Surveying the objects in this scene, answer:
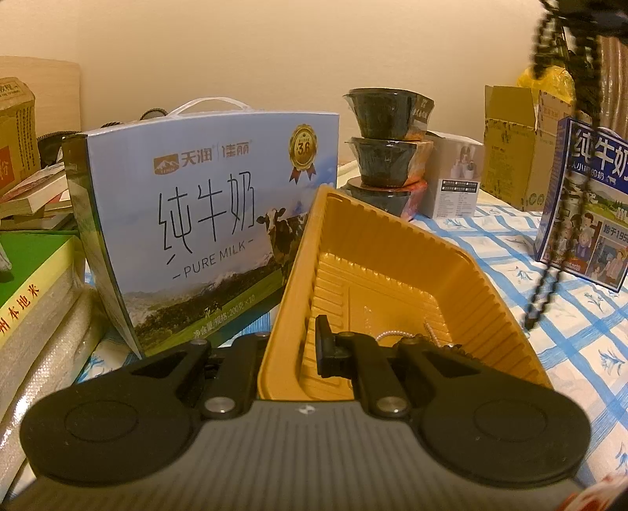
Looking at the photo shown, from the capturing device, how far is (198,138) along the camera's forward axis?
18.2cm

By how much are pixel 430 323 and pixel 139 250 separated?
282mm

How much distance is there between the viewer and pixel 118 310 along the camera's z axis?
18.8cm

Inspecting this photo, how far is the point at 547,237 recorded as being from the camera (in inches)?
16.04

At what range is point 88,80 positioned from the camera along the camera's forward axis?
2.625ft

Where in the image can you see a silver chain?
[394, 334]

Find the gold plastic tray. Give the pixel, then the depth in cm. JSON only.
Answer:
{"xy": [376, 275], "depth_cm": 33.6}

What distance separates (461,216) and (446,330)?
1.388 ft

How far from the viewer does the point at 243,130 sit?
8.34 inches

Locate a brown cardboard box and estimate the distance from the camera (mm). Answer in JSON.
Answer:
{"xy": [510, 145], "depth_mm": 750}

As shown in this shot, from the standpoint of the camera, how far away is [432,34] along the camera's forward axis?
2.975ft

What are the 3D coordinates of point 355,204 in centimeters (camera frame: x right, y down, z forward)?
(5.5, -4.9, 31.3)

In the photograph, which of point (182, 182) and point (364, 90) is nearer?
point (182, 182)

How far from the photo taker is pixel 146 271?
6.99 inches

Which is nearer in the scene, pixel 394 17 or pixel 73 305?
pixel 73 305

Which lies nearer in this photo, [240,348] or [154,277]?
[240,348]

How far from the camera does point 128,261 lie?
0.539 ft

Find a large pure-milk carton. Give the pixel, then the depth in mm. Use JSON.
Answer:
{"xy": [204, 219], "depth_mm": 208}

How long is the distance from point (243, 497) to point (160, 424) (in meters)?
0.026

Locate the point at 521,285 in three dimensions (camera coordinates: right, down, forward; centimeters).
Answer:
(33.0, 5.6, 35.3)

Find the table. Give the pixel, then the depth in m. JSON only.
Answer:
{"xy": [510, 251], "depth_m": 0.460}

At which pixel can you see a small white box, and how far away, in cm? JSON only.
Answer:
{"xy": [457, 177], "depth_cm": 56.5}

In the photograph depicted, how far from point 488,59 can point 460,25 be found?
0.695 ft
